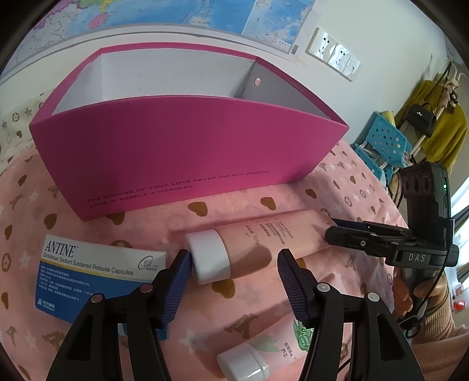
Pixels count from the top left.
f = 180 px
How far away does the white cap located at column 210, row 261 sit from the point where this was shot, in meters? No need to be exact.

It's about 0.11 m away.

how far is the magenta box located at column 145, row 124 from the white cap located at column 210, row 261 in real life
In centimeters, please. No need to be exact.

Estimated: 9 cm.

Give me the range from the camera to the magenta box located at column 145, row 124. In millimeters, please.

Looks like 86 mm.

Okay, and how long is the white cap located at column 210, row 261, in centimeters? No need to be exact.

I'd say 4 cm.

